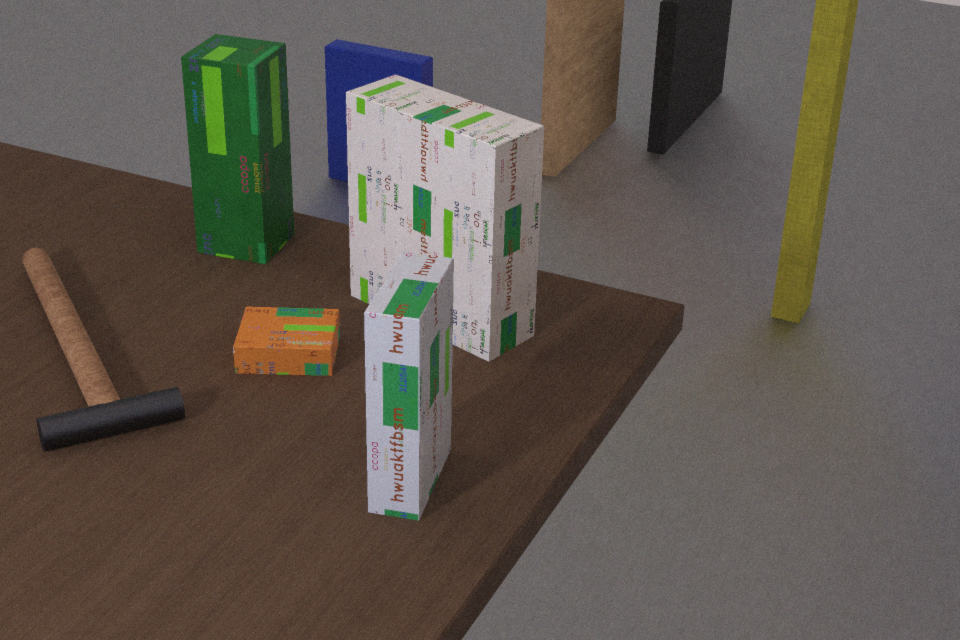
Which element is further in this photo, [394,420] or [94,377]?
[94,377]

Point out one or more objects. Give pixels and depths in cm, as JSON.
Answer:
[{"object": "box", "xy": [287, 341], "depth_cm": 120.5}]

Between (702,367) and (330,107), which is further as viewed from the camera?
(330,107)

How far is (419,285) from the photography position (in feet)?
3.275

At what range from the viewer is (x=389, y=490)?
103.3 centimetres

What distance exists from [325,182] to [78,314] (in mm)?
2448

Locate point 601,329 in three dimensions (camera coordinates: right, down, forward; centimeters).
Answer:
(11.0, 0.9, 129.0)

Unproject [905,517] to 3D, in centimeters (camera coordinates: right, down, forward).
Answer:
(75.5, 35.0, 253.0)

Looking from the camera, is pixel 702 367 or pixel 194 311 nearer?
pixel 194 311

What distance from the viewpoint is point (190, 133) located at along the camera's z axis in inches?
52.68

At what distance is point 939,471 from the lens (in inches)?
104.52

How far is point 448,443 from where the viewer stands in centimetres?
110.8

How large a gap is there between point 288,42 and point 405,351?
385.0 centimetres

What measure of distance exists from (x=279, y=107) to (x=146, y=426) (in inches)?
14.56

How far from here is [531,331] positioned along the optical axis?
1.270m

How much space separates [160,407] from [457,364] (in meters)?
0.258

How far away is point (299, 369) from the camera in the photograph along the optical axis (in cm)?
120.7

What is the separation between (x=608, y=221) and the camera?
3551mm
